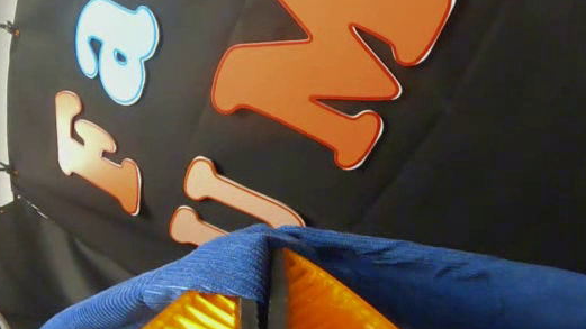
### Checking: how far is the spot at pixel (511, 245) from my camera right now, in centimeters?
70.3 cm

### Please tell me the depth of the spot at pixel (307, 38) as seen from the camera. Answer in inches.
22.1 in

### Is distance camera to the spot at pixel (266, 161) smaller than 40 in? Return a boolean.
True

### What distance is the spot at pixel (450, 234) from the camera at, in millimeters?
705 mm

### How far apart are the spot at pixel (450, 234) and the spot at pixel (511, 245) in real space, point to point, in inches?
6.8 in

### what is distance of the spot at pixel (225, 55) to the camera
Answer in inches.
23.8 in

